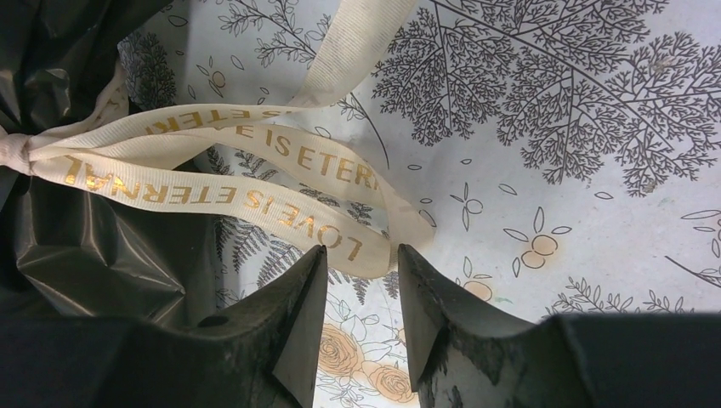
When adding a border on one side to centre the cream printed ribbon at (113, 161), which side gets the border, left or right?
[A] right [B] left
[B] left
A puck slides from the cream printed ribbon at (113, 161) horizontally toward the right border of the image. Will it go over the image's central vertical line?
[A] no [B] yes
[B] yes
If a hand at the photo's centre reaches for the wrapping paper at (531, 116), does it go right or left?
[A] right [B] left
[A] right
